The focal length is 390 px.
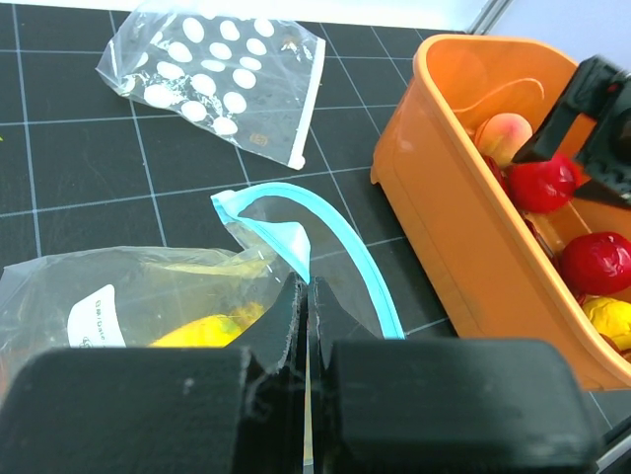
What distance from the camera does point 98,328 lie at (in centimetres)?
31.7

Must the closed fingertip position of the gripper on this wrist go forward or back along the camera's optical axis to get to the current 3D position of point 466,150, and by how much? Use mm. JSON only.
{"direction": "forward", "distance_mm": 179}

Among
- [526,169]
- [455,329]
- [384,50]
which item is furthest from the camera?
[384,50]

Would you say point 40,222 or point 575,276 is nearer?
point 40,222

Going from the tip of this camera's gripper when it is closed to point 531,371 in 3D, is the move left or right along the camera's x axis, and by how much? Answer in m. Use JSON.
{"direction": "right", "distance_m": 0.022}

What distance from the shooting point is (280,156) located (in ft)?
1.550

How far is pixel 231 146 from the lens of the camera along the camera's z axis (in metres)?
0.460

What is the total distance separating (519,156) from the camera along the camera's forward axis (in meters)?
0.430

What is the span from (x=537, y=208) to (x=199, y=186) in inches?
15.86

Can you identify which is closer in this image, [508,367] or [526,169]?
[508,367]

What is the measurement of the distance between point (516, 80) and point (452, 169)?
239 millimetres

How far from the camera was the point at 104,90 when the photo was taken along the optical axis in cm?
44.2

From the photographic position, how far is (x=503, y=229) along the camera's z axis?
1.103 feet

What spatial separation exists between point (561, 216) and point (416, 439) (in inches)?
22.98

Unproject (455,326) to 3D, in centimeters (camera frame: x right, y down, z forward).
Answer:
(15.5, 9.6, 42.7)

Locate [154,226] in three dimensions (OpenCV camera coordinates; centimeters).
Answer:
(-16.1, -1.2, 38.2)

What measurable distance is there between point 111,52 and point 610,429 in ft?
2.259

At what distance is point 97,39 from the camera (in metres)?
0.475

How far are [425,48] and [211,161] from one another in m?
0.255

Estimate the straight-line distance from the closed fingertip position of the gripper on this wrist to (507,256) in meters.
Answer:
0.257

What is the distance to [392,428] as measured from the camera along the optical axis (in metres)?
0.030

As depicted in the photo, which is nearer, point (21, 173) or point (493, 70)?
point (21, 173)

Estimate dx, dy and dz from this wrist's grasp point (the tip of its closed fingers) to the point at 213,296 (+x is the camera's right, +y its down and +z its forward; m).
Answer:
(-0.088, 0.033, 0.196)

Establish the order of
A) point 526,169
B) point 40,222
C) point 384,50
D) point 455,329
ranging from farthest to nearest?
point 384,50
point 526,169
point 455,329
point 40,222

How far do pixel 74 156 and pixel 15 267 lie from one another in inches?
4.99

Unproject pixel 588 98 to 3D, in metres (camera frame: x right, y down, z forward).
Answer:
(0.260, -0.135, 0.366)

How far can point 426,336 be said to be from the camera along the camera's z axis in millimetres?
420
